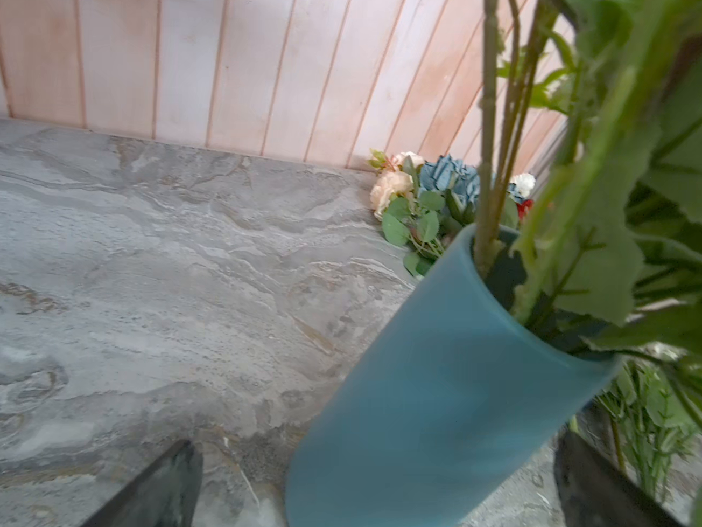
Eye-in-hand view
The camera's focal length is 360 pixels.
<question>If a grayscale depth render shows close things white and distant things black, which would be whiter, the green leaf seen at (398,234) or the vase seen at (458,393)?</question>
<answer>the vase</answer>
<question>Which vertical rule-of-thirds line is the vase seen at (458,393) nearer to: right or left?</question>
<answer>right</answer>
